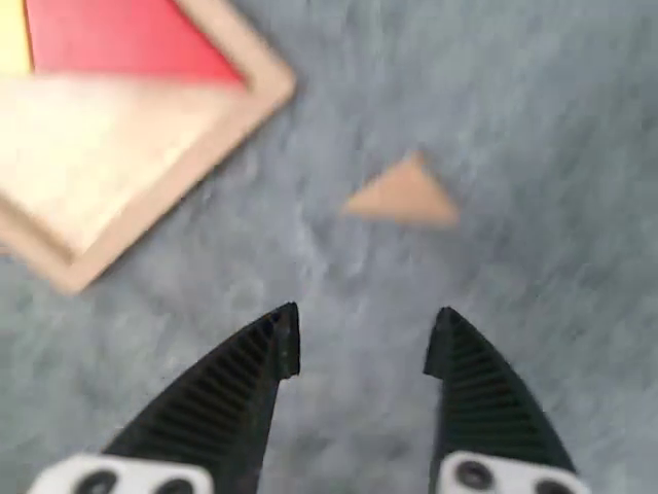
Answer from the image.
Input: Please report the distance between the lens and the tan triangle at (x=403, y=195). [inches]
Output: 7.3 in.
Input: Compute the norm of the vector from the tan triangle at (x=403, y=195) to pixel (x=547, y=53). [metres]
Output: 0.072 m.
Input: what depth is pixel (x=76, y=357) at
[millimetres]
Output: 204 mm.
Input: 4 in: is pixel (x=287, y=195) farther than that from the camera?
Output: Yes.
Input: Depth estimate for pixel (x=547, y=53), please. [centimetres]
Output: 17.0 cm.
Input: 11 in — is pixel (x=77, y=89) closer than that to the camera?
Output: Yes.
